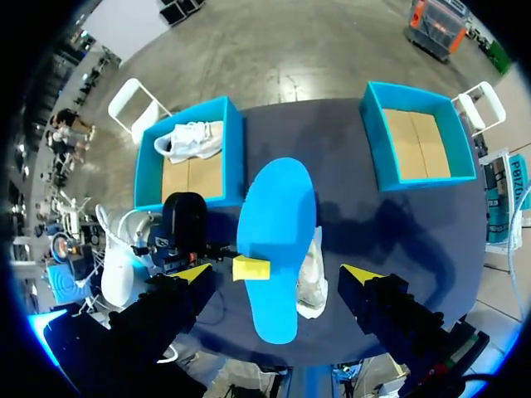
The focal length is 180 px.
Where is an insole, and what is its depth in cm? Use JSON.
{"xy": [279, 224], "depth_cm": 19.1}
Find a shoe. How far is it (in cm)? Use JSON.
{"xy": [314, 281], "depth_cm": 39.1}
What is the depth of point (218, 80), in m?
1.495
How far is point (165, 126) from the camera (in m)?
0.474
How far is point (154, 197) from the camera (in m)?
0.546
